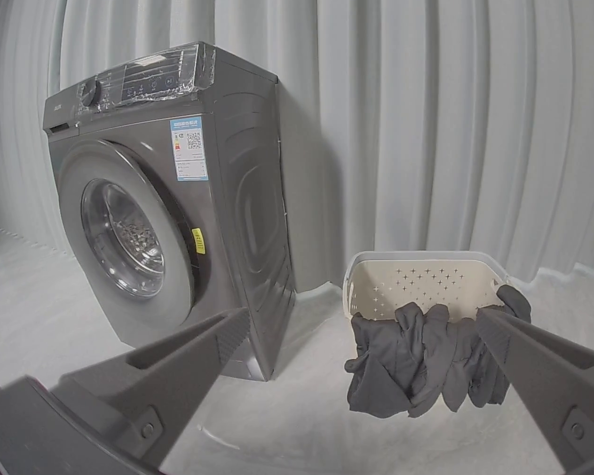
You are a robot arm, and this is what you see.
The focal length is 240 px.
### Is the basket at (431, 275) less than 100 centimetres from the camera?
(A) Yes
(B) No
(A) Yes

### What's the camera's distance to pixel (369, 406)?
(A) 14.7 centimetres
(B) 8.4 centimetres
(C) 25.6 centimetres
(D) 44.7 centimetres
(D) 44.7 centimetres

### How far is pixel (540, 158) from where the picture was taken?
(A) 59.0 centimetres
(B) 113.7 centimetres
(A) 59.0 centimetres

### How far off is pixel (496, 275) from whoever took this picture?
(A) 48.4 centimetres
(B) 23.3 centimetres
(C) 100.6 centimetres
(A) 48.4 centimetres

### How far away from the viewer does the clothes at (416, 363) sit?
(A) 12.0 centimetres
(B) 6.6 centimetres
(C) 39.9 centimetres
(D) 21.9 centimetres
(C) 39.9 centimetres

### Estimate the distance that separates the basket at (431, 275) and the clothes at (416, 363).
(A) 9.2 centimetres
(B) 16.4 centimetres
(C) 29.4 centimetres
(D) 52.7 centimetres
(C) 29.4 centimetres

